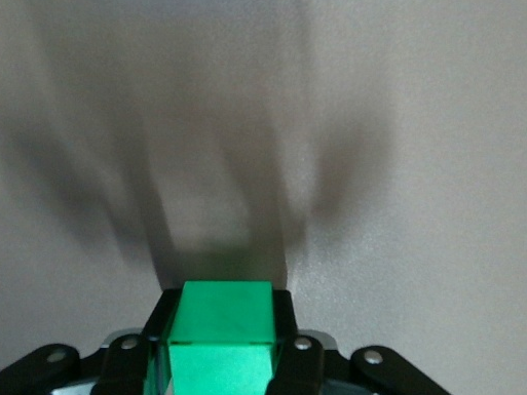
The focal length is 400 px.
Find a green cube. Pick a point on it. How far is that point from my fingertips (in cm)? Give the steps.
Where the fingertips would meet: at (226, 330), depth ≈ 16.4 cm
Green cube: at (222, 339), depth ≈ 12.2 cm
Ahead = object depth - fingertip depth = 12.2 - 16.4 = -4.2 cm
Right of the fingertips ≈ 0.1 cm
Down from the fingertips ≈ -1.3 cm
Straight-line distance = √(ahead² + right² + down²) = √((-4.2)² + 0.1² + (-1.3)²) = 4.4 cm
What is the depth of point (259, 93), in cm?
12.8
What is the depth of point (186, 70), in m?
0.126
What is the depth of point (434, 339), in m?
0.160
